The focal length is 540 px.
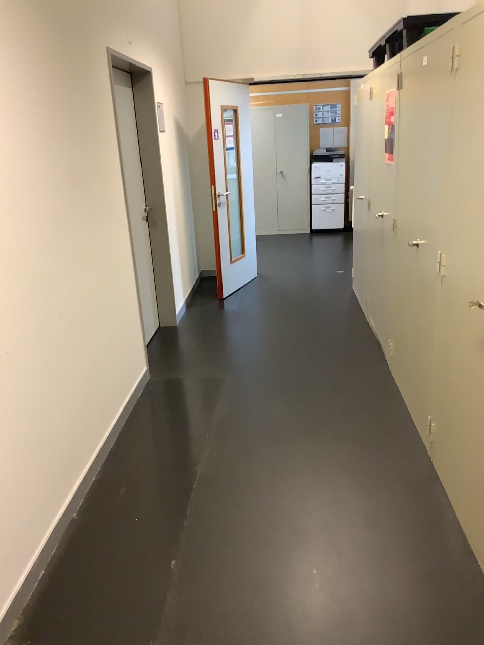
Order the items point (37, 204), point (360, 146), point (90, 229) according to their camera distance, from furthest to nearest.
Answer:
point (360, 146)
point (90, 229)
point (37, 204)

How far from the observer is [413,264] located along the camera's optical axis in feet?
8.96

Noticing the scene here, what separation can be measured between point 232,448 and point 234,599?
37.5 inches

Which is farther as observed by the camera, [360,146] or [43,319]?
[360,146]

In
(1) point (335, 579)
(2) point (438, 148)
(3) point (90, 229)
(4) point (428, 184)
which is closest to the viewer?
(1) point (335, 579)

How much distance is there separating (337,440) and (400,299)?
2.98ft

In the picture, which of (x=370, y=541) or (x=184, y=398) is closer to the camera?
(x=370, y=541)

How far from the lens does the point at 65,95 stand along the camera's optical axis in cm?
237

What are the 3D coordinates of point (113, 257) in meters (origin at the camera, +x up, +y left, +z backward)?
(0.33, 0.72, -3.03)

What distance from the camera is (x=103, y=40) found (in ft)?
9.50

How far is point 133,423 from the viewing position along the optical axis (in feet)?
9.93

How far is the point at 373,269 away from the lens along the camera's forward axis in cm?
414

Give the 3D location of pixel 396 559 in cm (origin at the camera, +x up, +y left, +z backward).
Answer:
(-90, -57, -198)

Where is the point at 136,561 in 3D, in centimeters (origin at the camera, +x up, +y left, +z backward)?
(-94, 40, -204)

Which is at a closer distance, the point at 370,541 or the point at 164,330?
the point at 370,541

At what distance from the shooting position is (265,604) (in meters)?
1.82

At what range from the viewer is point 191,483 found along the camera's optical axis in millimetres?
2494

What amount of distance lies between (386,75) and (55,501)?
9.94ft

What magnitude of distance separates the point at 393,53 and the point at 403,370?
2.03 metres

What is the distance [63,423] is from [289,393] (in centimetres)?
147

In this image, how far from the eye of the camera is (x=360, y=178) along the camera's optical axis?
14.5 feet

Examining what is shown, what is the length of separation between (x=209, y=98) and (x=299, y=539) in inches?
157

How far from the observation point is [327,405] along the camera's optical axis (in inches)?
123
